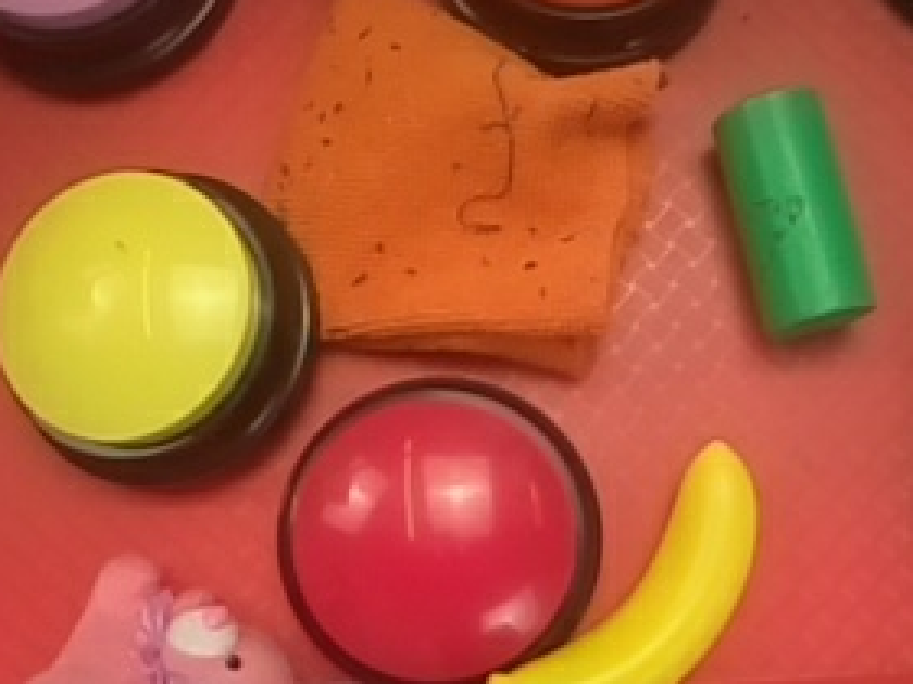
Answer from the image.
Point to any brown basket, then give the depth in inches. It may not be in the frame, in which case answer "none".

none

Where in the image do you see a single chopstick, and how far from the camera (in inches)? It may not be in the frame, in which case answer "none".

none

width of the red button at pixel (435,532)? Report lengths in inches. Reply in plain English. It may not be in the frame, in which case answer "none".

Approximately 3.3in.

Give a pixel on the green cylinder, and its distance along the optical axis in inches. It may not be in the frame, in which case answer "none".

(793,213), 11.1in

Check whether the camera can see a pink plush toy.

yep

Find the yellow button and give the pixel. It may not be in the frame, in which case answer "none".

(135,307)

